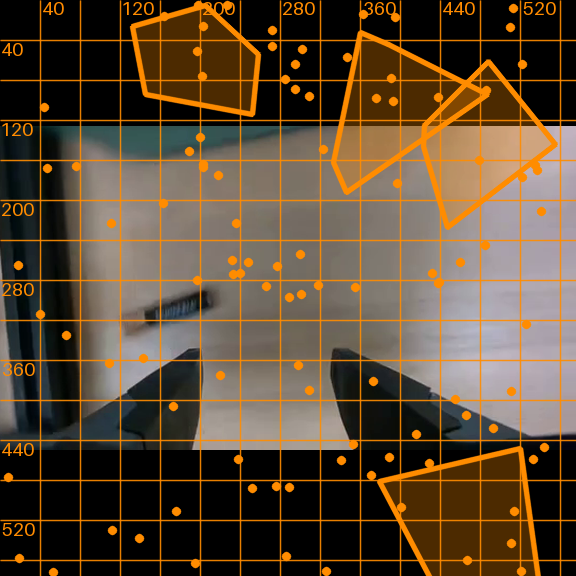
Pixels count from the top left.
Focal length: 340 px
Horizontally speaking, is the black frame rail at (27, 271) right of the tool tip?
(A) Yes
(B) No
B
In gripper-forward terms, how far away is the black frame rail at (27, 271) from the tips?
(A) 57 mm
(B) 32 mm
A
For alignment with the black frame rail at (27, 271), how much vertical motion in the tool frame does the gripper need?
Up: 16 mm.
